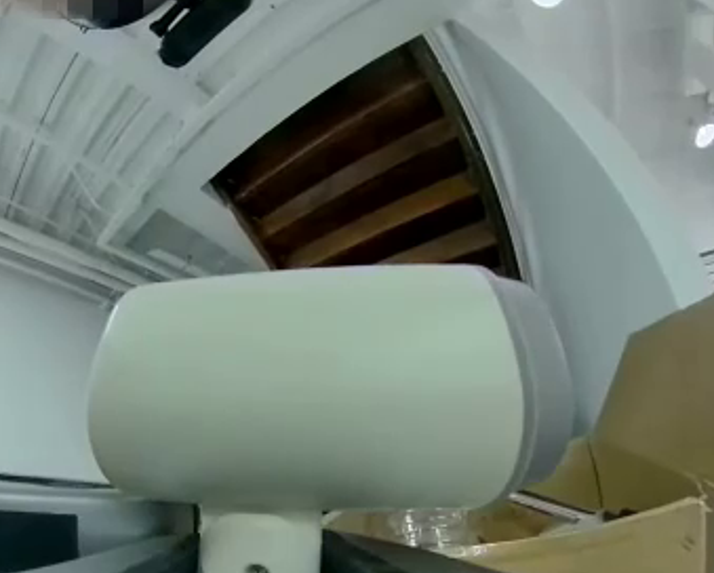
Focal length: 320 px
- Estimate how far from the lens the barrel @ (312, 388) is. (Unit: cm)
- 6 cm
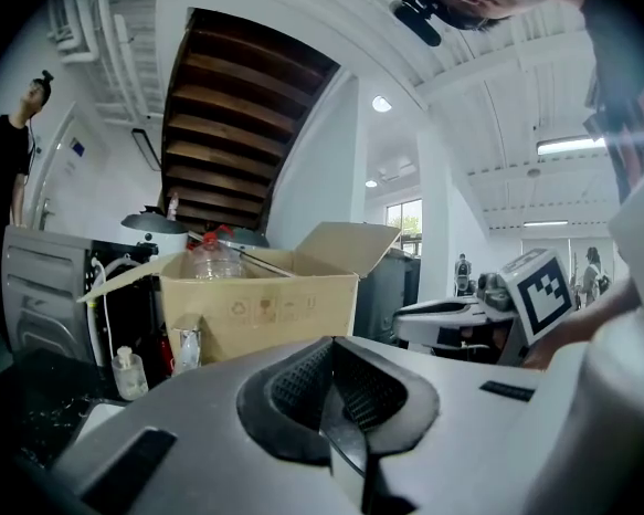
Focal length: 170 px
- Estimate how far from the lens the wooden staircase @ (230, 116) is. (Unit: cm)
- 116 cm
